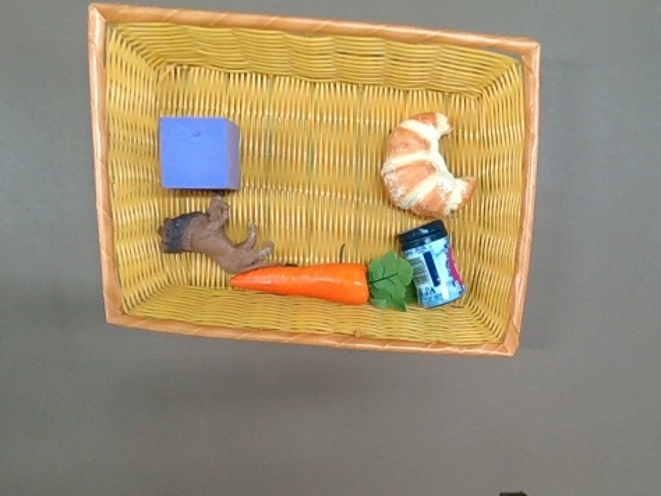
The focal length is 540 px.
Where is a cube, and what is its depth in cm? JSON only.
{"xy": [200, 146], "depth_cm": 48.4}
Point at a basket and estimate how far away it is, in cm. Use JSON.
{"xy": [317, 91], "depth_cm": 53.1}
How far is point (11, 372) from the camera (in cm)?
58.1
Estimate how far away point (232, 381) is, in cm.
58.3
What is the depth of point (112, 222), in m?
0.49
